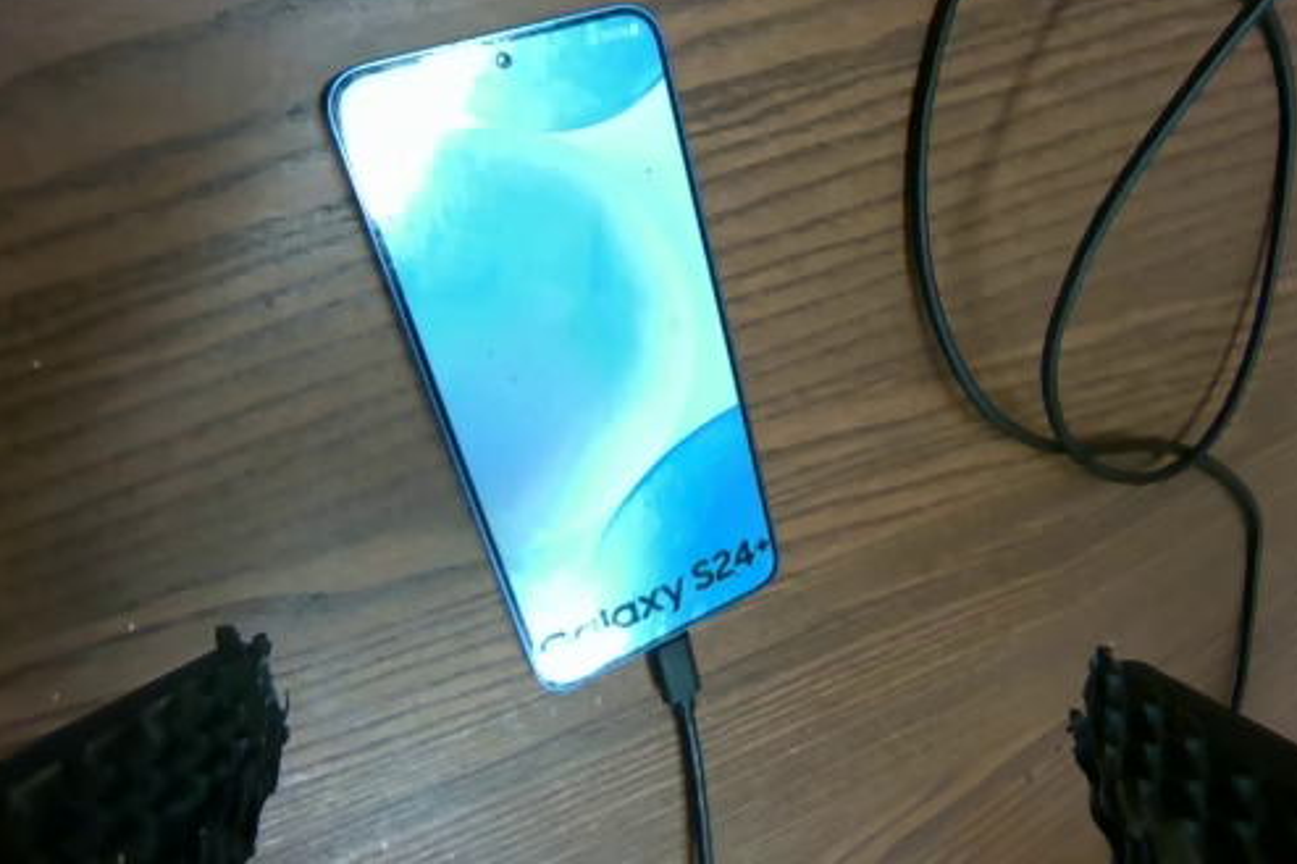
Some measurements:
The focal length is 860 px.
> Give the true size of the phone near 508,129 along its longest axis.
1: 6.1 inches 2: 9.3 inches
1
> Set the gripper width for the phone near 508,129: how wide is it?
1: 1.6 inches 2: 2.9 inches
2
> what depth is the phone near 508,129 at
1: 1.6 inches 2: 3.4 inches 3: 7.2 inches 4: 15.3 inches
3
